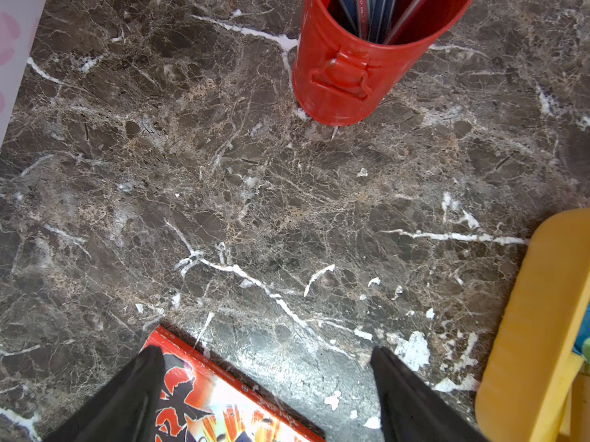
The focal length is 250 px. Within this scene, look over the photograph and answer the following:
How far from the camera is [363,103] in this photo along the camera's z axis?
0.646ft

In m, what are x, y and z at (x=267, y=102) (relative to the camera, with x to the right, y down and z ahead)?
(-0.029, -0.111, 0.246)

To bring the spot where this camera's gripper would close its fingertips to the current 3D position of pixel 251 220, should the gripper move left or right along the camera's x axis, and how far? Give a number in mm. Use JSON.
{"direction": "left", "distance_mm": 34}

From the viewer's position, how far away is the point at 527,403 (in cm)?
20.1

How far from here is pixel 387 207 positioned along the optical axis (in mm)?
256

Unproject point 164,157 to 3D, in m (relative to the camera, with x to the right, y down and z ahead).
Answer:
(-0.134, -0.060, 0.238)

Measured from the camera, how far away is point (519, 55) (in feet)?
0.868

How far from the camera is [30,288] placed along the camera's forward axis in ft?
0.746

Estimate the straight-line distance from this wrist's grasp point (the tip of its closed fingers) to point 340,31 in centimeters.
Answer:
15.5

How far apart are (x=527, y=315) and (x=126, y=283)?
0.363 meters

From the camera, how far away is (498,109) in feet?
0.863

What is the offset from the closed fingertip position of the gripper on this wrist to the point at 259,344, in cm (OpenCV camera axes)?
(-2.6, 6.6, 15.3)

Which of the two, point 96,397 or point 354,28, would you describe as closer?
point 96,397

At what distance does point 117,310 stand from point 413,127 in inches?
13.56

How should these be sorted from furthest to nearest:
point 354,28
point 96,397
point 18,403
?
point 18,403 > point 354,28 > point 96,397

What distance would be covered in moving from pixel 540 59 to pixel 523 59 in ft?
0.053

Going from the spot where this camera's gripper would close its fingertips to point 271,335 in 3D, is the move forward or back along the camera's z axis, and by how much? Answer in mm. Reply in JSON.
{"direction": "forward", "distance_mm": 154}

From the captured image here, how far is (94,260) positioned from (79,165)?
0.307 feet

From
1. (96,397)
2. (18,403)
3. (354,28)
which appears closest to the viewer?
(96,397)

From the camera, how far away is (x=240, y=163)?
24.4 centimetres

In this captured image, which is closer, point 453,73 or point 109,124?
point 109,124

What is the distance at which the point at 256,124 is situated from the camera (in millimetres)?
245

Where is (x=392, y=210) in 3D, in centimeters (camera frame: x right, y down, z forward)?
(9.3, -1.0, 25.6)

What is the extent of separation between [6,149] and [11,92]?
2.23 inches

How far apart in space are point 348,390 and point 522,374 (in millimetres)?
137

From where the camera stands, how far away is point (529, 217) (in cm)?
26.6
